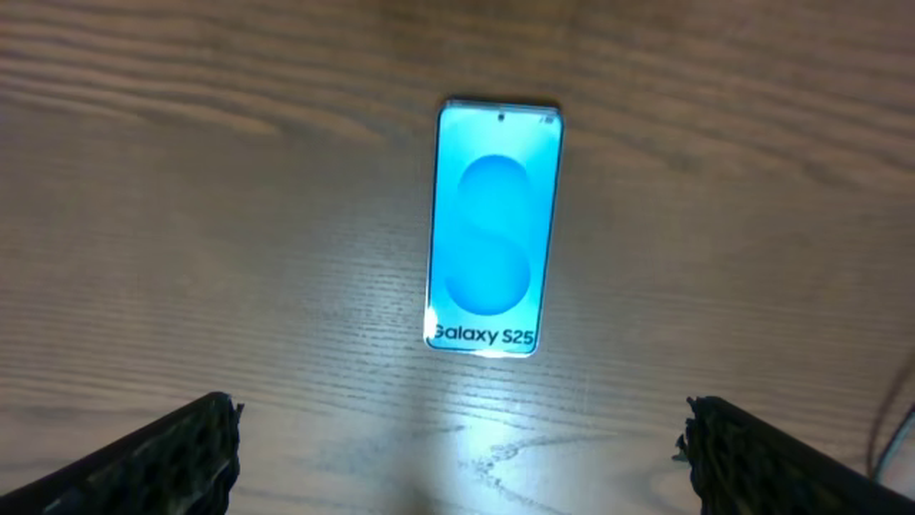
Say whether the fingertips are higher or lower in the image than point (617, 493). Higher.
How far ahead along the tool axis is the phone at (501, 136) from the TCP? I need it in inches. 7.3in.
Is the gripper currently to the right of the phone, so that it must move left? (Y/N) N.
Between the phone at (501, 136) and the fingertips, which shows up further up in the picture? The phone at (501, 136).
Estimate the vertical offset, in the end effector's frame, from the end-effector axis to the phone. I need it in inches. 0.8in up.
